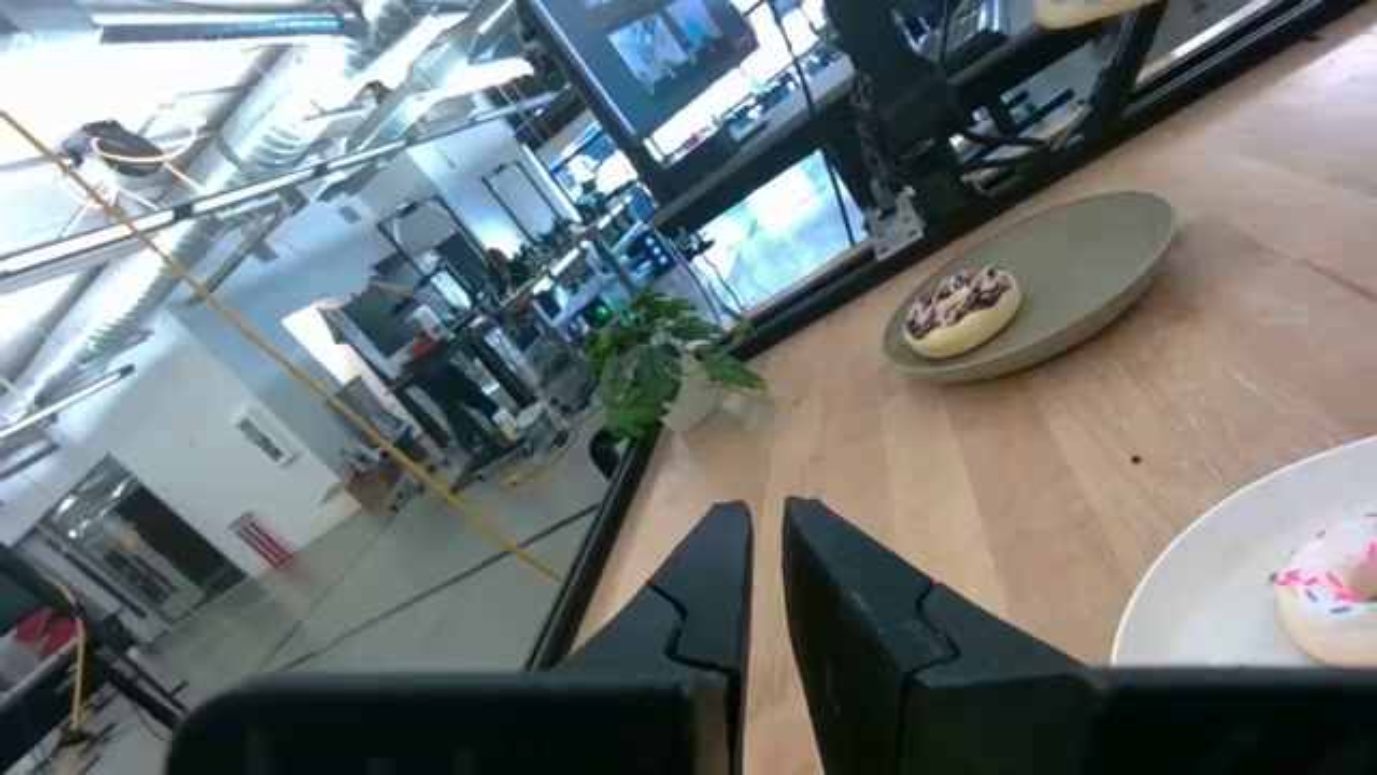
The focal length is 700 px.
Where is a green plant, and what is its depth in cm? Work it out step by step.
Location: (642, 341)
Edges: (600, 380), (724, 331)
Size in pixels = sqrt((724 - 600)^2 + (380 - 331)^2) = 133 px
Real size ≈ 12.5 cm
Depth = focal length * real size / size in pixels = 700 * 12.5 / 133 = 65.8 cm
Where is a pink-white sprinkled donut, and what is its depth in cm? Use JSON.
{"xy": [1326, 578], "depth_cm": 20.3}
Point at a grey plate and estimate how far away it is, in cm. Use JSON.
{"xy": [1083, 250], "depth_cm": 46.1}
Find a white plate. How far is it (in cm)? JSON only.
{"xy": [1197, 621], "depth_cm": 22.7}
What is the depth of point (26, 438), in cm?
381.1
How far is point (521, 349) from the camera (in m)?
3.87
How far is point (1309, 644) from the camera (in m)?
0.20
